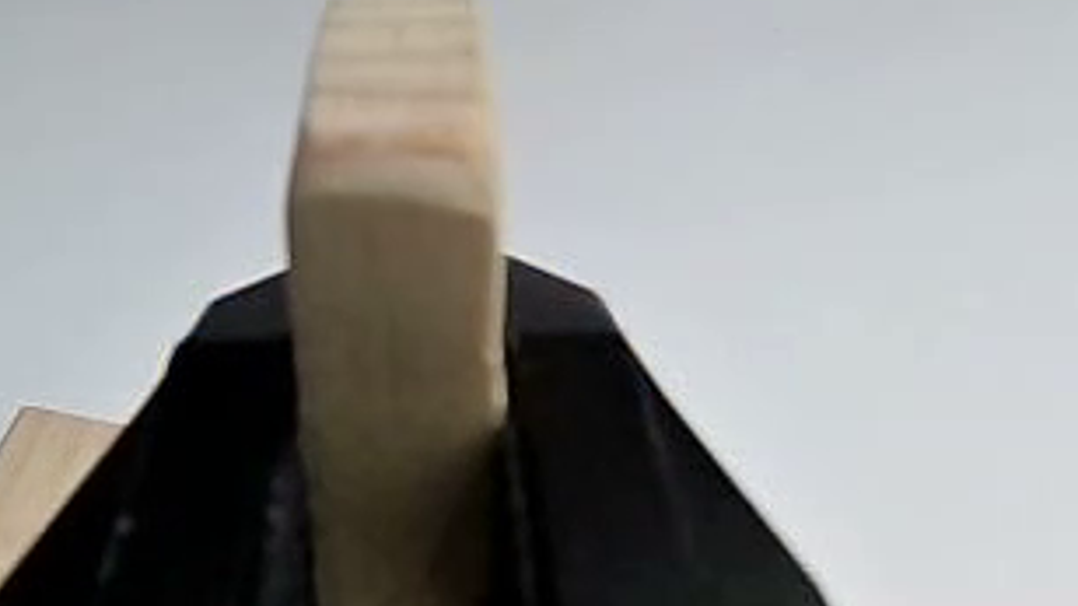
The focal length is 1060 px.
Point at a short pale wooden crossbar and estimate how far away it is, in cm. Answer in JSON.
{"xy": [393, 173], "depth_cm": 6.2}
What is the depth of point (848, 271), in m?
0.247
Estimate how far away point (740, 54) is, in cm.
34.9
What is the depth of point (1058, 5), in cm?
36.8
